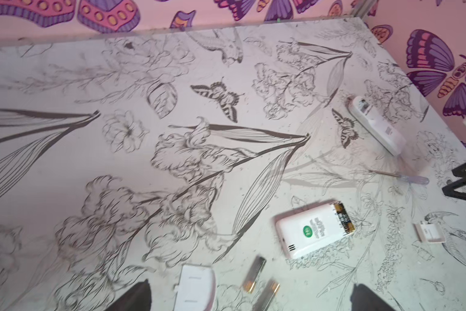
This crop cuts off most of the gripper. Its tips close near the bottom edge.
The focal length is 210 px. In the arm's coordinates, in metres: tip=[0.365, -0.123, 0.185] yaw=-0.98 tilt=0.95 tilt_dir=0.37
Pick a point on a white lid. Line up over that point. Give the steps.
White lid: pixel (194, 294)
Spot straight below the gripper: (204, 291)
Gap right in the picture ≈ -0.012 m
Gap up in the picture ≈ -0.003 m
Picture right, in the arm's axes = (cos(yaw), sin(yaw)) = (cos(-0.98), sin(-0.98)) = (0.557, -0.830)
Picture up, in the arm's axes = (-sin(yaw), cos(yaw)) = (0.830, 0.557)
Move = gap right × picture right + gap up × picture up = -0.012 × (0.557, -0.830) + (-0.003) × (0.830, 0.557) = (-0.009, 0.008) m
Target = tip + move = (0.365, -0.123) + (-0.009, 0.008) = (0.356, -0.115) m
Length of the move = √((-0.009)² + 0.008²) = 0.012 m
Already lined up (within 0.02 m)? 0.012 < 0.02, so yes
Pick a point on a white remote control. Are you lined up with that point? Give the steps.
White remote control: pixel (308, 232)
Spot straight below the gripper: (204, 291)
Gap right in the picture ≈ 0.139 m
Gap up in the picture ≈ 0.068 m
Picture right, in the arm's axes = (cos(yaw), sin(yaw)) = (cos(-0.98), sin(-0.98)) = (0.557, -0.830)
Picture up, in the arm's axes = (-sin(yaw), cos(yaw)) = (0.830, 0.557)
Move = gap right × picture right + gap up × picture up = 0.139 × (0.557, -0.830) + 0.068 × (0.830, 0.557) = (0.134, -0.077) m
Target = tip + move = (0.365, -0.123) + (0.134, -0.077) = (0.499, -0.200) m
Length of the move = √(0.134² + (-0.077)²) = 0.155 m
Lined up (within 0.02 m)? 0.155 ≥ 0.02, so no
